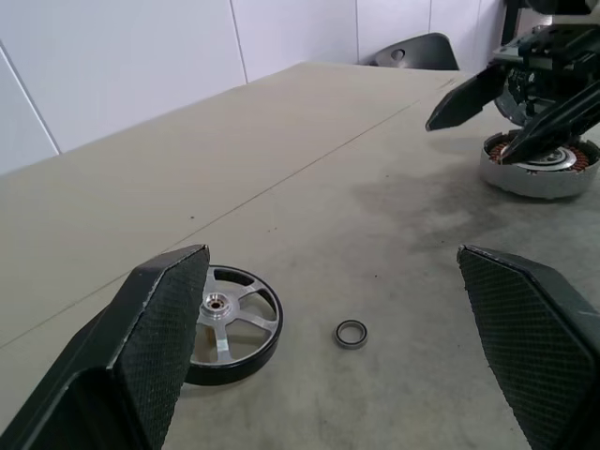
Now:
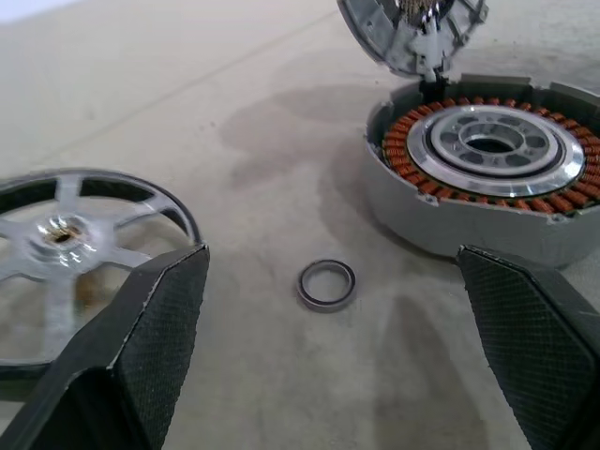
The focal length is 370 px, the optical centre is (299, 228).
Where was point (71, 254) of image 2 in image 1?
[221, 313]
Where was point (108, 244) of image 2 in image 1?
[236, 309]
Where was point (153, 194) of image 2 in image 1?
[253, 280]
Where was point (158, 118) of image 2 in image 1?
[241, 222]
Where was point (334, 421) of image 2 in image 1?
[354, 399]
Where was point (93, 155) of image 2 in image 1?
hidden
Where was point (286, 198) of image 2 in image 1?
[326, 282]
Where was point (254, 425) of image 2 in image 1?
[316, 400]
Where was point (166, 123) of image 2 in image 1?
[246, 226]
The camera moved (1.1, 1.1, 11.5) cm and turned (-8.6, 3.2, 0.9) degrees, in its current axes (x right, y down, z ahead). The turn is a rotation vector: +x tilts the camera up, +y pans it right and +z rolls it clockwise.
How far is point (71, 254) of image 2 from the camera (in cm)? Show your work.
Match in image 1: (221, 313)
Lens distortion: small
With the camera's turn undone = (221, 313) rotated by (8.6, -3.2, -0.9) degrees = (202, 258)
Disparity in x = 202 - 71 = 131 px
Pixels from centre = 202 - 299 = -97 px
Depth = (focal length · move right - pixels from centre · move ahead) / disparity = (370 · 1.1 - (-97) · 11.5) / 131 = (407 - (-1115.5)) / 131 = 1522.5 / 131 = 11.6 cm
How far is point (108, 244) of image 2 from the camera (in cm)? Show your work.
Match in image 1: (236, 309)
Lens distortion: small
With the camera's turn undone = (236, 309) rotated by (8.6, -3.2, -0.9) degrees = (217, 254)
Disparity in x = 217 - 108 = 109 px
Pixels from centre = 217 - 299 = -82 px
Depth = (focal length · move right - pixels from centre · move ahead) / disparity = (370 · 1.1 - (-82) · 11.5) / 109 = (407 - (-943)) / 109 = 1350 / 109 = 12.4 cm
